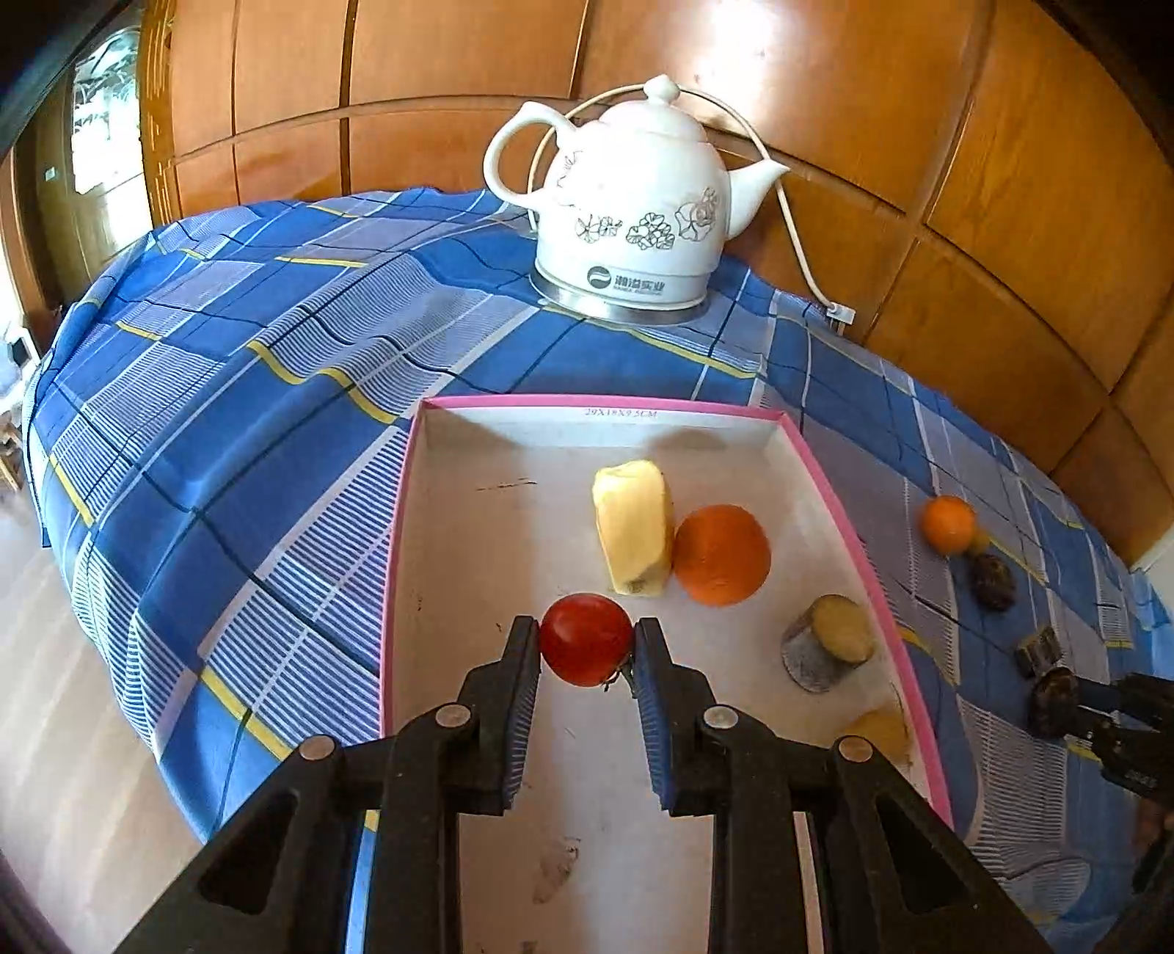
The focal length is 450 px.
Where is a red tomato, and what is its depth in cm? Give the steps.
Pixel: (585, 634)
Edge pixels: (557, 674), (611, 600)
Size in the image = √((611 - 557)² + (674 - 600)²) = 92 px
True size ≈ 2.4 cm
Depth = focal length · true size / size in the image = 450 · 2.4 / 92 = 11.7 cm
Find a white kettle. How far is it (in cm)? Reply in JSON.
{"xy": [637, 203], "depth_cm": 24.8}
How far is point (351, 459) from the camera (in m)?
0.202
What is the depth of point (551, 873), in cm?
10.9
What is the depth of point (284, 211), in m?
0.443
